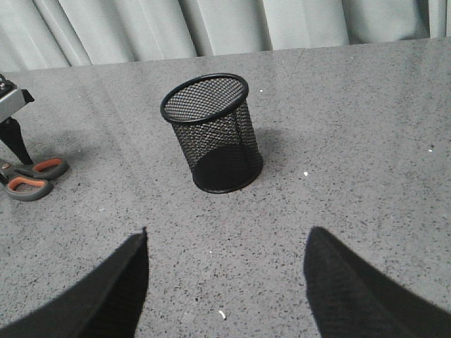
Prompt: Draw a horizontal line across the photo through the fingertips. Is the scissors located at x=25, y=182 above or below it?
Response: above

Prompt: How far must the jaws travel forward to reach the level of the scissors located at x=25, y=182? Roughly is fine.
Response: around 31 cm

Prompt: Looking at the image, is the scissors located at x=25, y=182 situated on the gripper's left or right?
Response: left

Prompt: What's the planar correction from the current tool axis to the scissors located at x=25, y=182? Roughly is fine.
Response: left by 26 cm, then down by 11 cm

